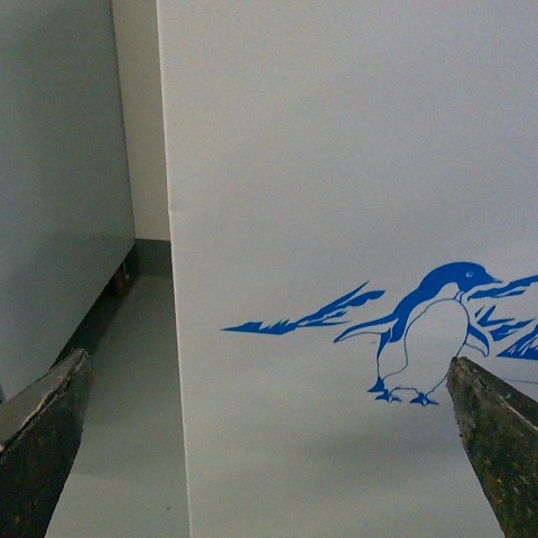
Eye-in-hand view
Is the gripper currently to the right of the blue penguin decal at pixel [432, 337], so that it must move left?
Nope.
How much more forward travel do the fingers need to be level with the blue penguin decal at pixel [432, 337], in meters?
0.164
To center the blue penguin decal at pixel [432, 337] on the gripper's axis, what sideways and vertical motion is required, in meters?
0.130 right, 0.119 down
